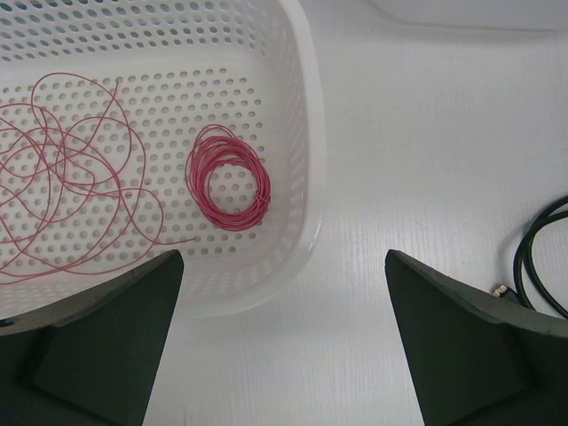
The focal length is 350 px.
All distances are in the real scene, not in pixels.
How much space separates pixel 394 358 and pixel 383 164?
16.5 cm

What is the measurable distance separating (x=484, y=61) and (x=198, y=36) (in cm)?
25.2

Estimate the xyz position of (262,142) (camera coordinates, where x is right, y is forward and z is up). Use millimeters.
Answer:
(-21, 304, 66)

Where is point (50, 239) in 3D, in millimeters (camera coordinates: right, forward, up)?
(-209, 306, -18)

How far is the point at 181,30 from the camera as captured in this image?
28.9cm

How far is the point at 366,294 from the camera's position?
29.4 cm

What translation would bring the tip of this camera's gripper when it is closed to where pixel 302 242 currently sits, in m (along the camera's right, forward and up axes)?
(0.012, 0.066, 0.002)

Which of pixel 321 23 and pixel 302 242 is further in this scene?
pixel 321 23

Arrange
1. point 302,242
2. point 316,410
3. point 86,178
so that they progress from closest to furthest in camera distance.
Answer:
point 302,242
point 316,410
point 86,178

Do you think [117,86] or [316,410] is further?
[117,86]

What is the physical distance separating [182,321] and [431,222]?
23.0 cm

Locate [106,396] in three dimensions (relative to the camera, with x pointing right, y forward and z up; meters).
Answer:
(-0.046, 0.089, -0.046)

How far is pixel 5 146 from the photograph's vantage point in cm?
31.4

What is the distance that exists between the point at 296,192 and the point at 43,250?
0.767 ft

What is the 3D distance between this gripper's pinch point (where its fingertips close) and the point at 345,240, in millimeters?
158

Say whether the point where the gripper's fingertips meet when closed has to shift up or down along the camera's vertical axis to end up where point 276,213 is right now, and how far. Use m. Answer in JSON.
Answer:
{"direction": "up", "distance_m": 0.021}

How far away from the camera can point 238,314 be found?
0.30 m

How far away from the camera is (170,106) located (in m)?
0.31

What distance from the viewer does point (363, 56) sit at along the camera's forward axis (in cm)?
31.2

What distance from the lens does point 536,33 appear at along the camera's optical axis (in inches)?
12.05

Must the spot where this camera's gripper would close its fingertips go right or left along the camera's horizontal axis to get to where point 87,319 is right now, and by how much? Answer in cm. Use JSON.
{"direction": "left", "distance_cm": 4.5}

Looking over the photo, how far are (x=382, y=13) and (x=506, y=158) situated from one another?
0.557 ft

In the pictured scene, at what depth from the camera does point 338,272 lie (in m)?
0.30

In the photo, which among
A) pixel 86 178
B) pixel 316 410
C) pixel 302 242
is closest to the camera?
pixel 302 242

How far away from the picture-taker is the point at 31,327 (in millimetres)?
68

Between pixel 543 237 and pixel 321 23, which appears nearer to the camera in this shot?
pixel 543 237

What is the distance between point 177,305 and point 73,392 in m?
0.14
